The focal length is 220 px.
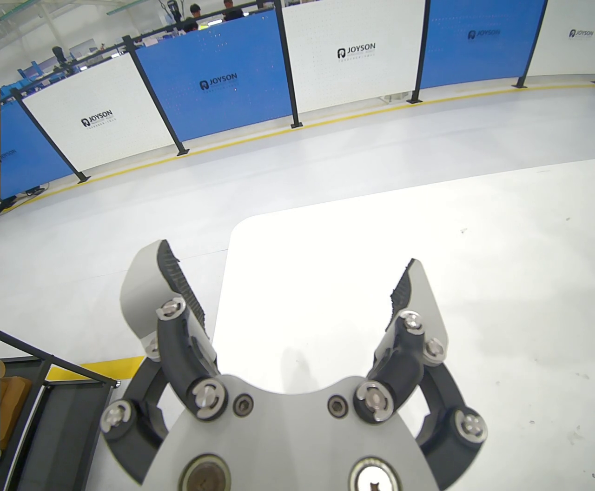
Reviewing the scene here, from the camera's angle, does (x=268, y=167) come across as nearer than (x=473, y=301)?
No

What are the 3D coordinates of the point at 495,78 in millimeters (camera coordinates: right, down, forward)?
(2401, -2017, 2333)

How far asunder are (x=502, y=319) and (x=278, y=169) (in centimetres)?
197.3

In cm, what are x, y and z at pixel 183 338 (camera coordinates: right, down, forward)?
(-3.9, 3.2, 8.0)

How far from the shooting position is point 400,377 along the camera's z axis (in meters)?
0.069

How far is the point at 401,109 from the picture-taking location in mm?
2460

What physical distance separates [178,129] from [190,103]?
0.314 m

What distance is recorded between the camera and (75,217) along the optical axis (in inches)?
82.02

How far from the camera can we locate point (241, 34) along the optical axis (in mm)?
2012

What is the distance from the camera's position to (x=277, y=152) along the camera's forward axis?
7.393ft

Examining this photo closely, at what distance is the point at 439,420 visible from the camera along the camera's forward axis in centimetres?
7.1

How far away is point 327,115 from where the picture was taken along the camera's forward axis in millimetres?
2680

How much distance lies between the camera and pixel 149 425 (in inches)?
2.72

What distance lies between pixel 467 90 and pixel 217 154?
308.2cm

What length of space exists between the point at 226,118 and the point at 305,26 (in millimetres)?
1197

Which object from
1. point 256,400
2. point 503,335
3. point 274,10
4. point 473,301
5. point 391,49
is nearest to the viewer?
point 256,400

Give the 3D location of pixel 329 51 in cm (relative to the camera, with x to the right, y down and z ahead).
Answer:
(40.7, -205.5, 218.5)

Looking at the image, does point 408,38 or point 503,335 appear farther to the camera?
point 408,38

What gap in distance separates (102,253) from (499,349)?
2.148 m

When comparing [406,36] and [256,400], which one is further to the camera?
[406,36]

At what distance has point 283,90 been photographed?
241.4cm

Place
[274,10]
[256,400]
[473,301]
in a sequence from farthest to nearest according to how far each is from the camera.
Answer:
[274,10]
[473,301]
[256,400]

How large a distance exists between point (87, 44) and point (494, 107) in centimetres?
506.9
